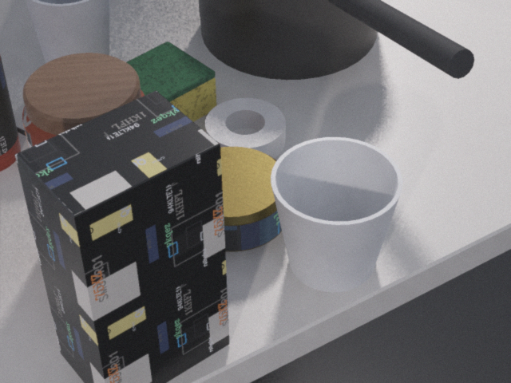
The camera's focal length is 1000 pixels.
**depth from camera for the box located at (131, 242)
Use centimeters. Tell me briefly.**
54.2 centimetres, roughly.

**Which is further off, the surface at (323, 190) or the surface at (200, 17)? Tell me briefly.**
Farther: the surface at (200, 17)

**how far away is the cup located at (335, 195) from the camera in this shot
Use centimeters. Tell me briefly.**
It's roughly 71.8 centimetres from the lens.

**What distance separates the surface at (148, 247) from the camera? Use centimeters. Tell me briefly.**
Roughly 55.3 centimetres from the viewpoint.

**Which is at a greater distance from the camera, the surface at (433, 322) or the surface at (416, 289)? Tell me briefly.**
The surface at (433, 322) is the more distant one.

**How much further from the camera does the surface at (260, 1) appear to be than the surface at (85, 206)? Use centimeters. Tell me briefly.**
Depth difference is 31.7 centimetres.

